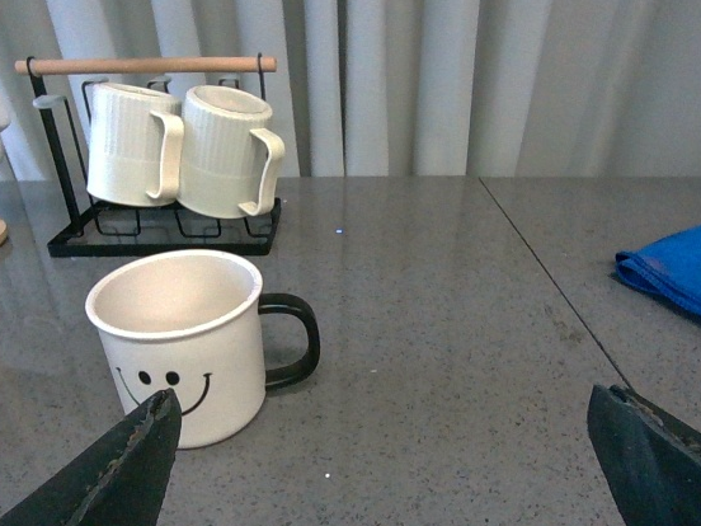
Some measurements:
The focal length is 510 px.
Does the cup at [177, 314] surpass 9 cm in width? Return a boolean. True
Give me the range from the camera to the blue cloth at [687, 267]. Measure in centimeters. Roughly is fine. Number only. 43
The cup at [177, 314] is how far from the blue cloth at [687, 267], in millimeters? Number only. 416
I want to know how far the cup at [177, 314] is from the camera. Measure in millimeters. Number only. 327
